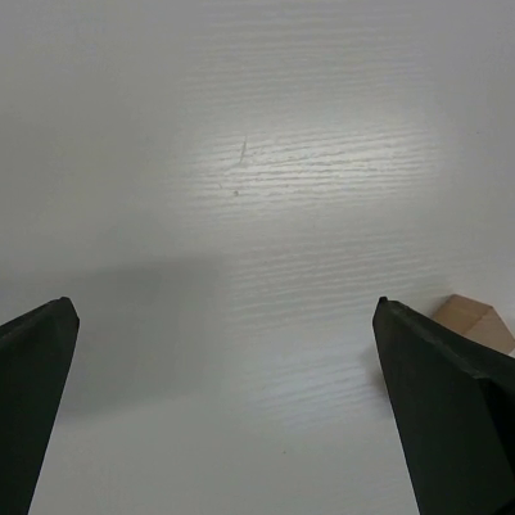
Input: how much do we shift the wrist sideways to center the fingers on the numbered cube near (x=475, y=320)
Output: right: 12.7 centimeters
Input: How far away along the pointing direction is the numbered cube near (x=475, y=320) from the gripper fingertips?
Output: approx. 5.6 centimeters
